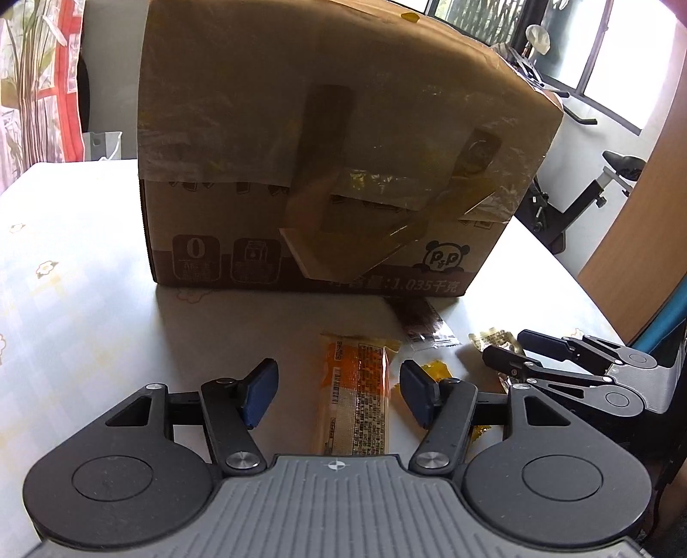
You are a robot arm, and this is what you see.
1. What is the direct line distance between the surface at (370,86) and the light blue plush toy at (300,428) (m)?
can't see any light blue plush toy
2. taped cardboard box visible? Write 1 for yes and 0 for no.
1
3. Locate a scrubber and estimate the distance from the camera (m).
not in view
